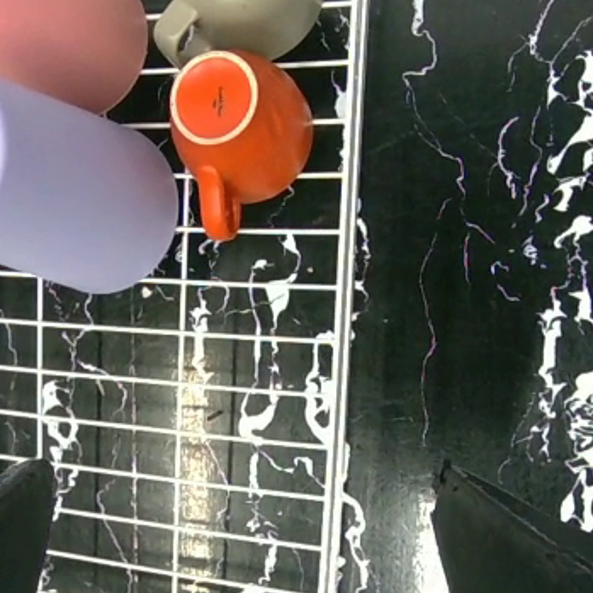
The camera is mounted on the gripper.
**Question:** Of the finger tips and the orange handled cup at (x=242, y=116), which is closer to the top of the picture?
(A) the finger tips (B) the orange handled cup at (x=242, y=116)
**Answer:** B

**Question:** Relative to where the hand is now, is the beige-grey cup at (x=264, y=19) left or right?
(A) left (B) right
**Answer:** B

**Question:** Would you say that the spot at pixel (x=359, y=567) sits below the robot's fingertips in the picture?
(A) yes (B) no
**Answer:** A

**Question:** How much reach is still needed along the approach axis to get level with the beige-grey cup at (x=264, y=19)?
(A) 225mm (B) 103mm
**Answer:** A

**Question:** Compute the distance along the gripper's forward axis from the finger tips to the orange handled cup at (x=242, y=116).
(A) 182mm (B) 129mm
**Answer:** A

